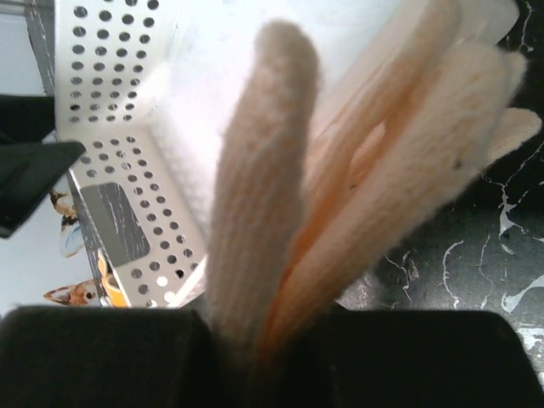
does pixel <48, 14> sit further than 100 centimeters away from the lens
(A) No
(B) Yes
(A) No
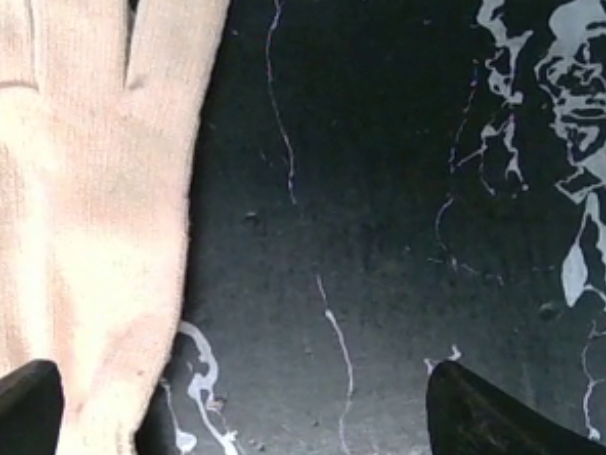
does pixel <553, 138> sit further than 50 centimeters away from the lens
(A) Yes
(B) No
(B) No
